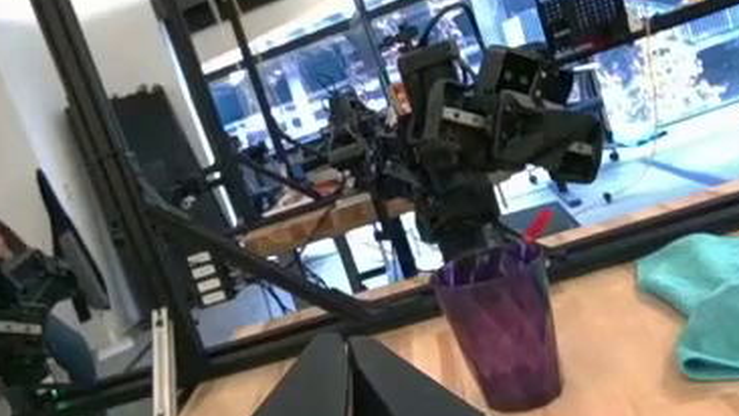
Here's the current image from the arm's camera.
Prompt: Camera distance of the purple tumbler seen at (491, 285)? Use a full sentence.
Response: From the viewpoint of this photo, the purple tumbler seen at (491, 285) is 48.0 cm away.

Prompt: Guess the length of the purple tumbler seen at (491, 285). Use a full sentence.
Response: The physical length of the purple tumbler seen at (491, 285) comes to roughly 13.1 cm.

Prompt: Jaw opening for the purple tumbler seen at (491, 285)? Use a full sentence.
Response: To grasp the purple tumbler seen at (491, 285), the gripper must open about 7.1 cm.

